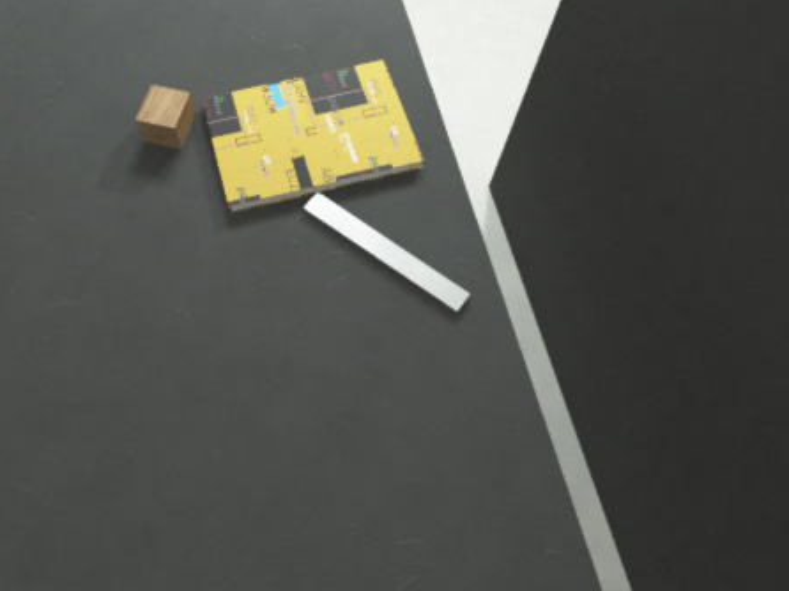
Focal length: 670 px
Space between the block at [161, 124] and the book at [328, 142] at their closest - 0.5 inches
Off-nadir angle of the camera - 24°
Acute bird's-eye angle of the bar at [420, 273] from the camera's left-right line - 35°
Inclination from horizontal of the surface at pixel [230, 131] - 0°
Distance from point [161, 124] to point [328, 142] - 7.6 inches
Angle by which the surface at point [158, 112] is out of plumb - 90°
